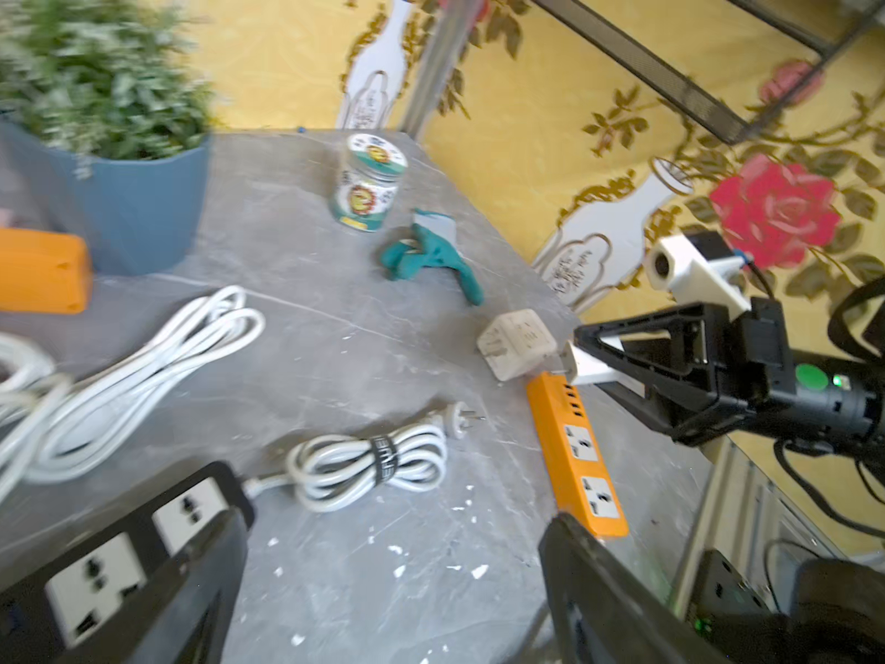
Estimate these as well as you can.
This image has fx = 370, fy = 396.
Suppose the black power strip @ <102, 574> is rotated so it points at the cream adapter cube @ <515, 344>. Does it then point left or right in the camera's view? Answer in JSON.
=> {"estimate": "right"}
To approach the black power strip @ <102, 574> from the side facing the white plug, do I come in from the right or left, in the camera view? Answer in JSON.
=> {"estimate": "right"}
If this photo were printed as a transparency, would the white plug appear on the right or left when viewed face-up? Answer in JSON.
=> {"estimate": "right"}
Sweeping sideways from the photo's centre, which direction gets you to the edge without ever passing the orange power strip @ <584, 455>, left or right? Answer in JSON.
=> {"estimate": "left"}
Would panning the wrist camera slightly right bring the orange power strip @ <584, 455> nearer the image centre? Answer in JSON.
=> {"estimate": "yes"}
